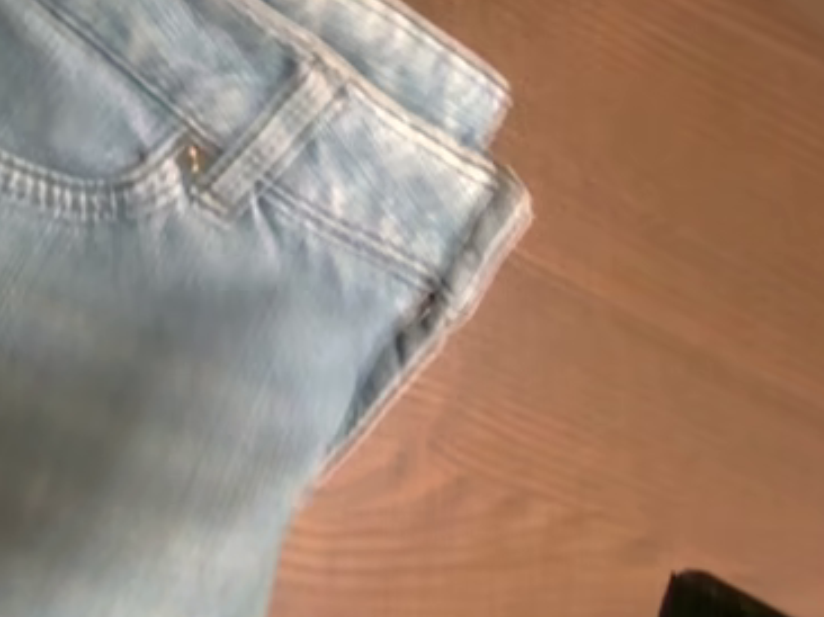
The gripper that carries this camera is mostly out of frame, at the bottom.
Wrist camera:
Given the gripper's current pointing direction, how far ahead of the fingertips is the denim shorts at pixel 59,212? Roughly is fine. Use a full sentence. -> Depth-wise, along the approach, the denim shorts at pixel 59,212 lies in front of the fingers by 14 centimeters.
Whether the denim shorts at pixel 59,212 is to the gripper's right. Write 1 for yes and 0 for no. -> 0
